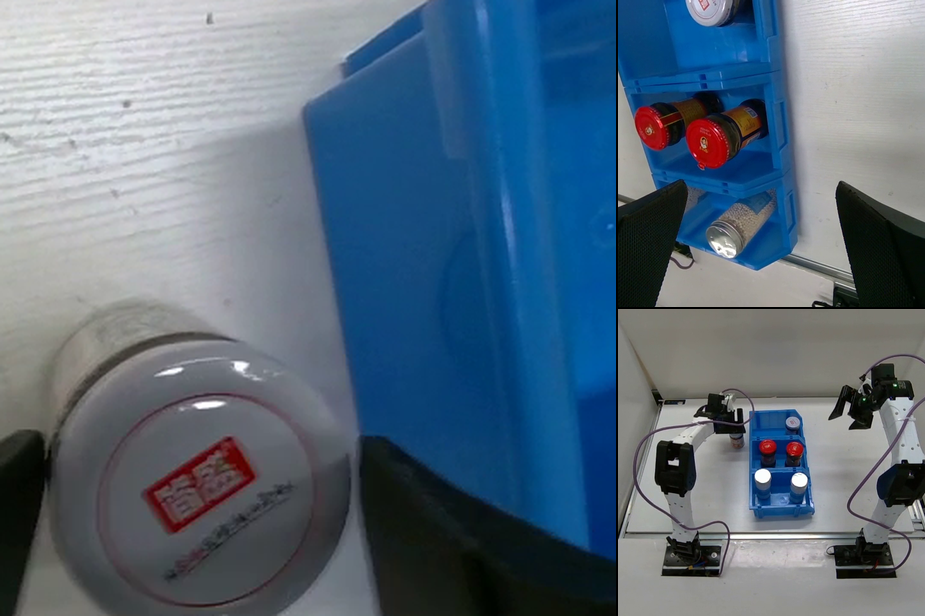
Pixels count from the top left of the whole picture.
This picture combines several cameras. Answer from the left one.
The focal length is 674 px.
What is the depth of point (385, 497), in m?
0.12
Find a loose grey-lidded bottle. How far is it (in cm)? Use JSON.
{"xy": [199, 502], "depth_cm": 13.1}
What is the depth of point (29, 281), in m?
0.20
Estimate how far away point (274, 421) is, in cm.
13.1
